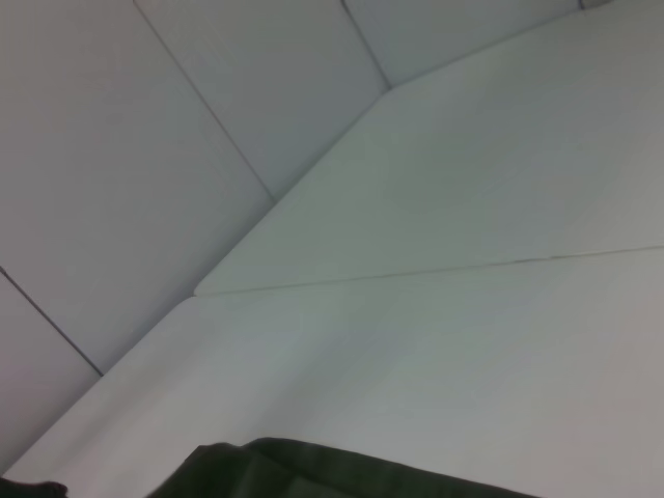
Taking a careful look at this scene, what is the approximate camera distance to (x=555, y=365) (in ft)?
1.225

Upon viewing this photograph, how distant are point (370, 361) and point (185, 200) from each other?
0.554 metres

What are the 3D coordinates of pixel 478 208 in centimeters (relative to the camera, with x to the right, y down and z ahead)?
(13.5, -4.3, 60.3)

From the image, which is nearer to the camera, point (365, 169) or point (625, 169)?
point (625, 169)

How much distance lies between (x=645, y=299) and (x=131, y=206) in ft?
2.333

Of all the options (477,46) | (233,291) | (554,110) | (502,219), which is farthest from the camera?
(477,46)

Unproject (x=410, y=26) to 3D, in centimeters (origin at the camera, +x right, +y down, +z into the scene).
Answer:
(12.6, -39.4, 110.3)

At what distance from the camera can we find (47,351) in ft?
2.686

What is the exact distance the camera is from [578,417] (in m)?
0.333

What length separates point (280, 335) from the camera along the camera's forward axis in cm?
62.7

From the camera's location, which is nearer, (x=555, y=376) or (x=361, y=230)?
(x=555, y=376)

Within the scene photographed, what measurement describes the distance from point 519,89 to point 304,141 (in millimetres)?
413

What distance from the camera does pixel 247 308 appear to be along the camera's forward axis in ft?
2.424

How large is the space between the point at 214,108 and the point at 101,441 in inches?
21.03

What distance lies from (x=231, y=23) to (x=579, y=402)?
2.807ft

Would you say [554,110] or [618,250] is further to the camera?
[554,110]

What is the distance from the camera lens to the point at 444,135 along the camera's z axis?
0.832 meters

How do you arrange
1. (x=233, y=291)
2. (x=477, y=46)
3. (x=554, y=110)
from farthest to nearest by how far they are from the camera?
(x=477, y=46) > (x=233, y=291) > (x=554, y=110)

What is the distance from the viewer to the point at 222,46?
0.998 meters

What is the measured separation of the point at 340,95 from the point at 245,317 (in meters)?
0.577

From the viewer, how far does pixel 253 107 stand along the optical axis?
3.395 feet

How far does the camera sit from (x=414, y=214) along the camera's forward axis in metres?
0.681

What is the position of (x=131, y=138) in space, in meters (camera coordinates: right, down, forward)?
(-0.294, -0.162, 0.899)
